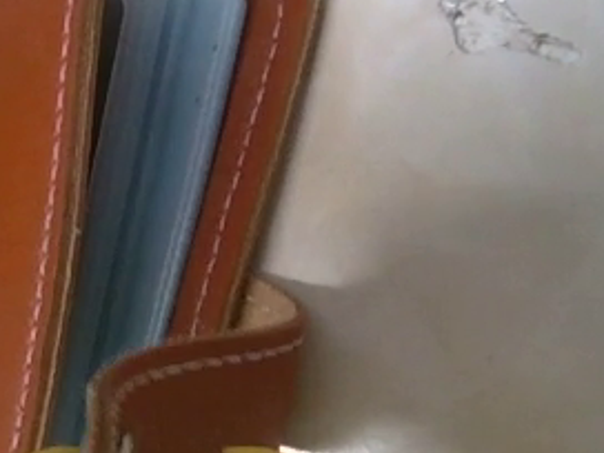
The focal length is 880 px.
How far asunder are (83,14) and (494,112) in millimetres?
49

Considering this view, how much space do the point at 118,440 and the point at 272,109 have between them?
0.154ft

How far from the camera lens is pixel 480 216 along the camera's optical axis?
105 millimetres

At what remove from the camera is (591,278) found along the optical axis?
0.100 m

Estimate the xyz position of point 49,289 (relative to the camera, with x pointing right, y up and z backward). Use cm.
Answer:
(-3.1, -0.8, -10.6)

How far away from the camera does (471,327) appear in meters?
0.107

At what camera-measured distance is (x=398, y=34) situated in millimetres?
109

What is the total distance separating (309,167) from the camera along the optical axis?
11.6 centimetres

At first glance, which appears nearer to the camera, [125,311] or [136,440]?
[136,440]

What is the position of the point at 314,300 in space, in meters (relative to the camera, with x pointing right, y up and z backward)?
(0.001, -0.010, -0.117)

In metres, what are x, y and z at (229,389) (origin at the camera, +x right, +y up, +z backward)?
(-0.008, -0.019, -0.102)

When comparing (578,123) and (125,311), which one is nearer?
(578,123)

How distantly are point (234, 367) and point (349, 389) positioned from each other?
0.019 metres

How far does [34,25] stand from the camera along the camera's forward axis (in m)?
0.107

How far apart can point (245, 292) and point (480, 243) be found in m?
0.032

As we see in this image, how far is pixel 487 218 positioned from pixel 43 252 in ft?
0.174

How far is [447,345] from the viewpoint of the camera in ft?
0.355

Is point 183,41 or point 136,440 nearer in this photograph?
point 136,440

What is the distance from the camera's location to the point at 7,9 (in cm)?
11.1

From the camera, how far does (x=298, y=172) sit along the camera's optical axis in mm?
117

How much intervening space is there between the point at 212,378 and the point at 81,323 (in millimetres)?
34
